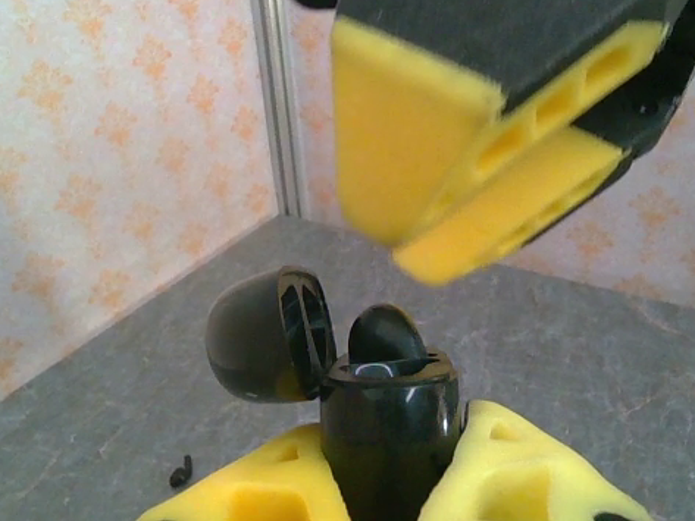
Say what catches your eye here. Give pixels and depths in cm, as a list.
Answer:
- dark earbud [388,330]: 8.8 cm
- charging case [388,446]: 7.4 cm

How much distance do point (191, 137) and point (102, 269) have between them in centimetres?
20.8

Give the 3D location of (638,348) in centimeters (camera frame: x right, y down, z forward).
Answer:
(31.7, 9.6, 61.4)

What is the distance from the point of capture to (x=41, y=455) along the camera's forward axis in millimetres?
551

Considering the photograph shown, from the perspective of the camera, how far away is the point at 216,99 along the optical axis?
0.805 m

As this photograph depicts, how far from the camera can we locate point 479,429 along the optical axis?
3.13 inches

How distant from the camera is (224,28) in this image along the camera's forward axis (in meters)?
0.785

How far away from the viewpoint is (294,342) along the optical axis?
8.0 cm

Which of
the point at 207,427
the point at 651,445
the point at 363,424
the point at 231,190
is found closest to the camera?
the point at 363,424

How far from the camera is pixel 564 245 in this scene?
2.538 feet

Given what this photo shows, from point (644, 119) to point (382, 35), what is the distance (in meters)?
0.087

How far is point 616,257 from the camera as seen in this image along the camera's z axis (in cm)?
74.3

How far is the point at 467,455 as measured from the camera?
7.2 cm

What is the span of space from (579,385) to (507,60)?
21.89 inches

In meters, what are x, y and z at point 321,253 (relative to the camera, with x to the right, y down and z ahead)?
(-0.037, -0.011, 0.839)

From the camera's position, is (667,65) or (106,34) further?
(106,34)

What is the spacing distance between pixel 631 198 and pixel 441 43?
2.293 ft

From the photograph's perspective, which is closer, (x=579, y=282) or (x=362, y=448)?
(x=362, y=448)
